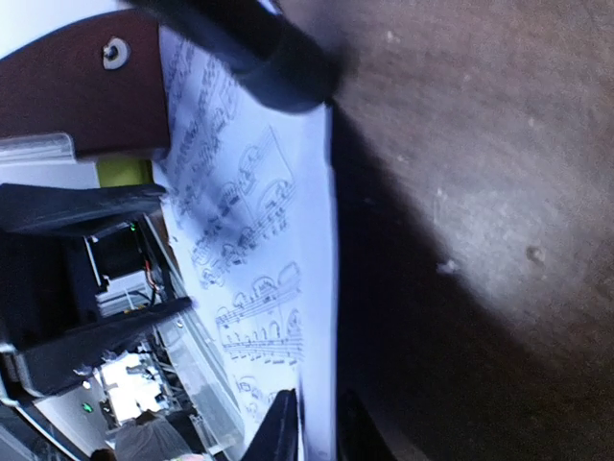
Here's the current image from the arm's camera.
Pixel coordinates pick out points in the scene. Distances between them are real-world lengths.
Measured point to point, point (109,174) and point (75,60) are 11.8 cm apart.
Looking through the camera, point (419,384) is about 7.5 cm away.
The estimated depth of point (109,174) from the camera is 24.3 cm.
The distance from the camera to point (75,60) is 14.4 cm.
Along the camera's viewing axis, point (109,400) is 311.8 cm out.
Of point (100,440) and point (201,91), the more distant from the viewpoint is point (100,440).
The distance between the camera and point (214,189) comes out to 14.5 cm.
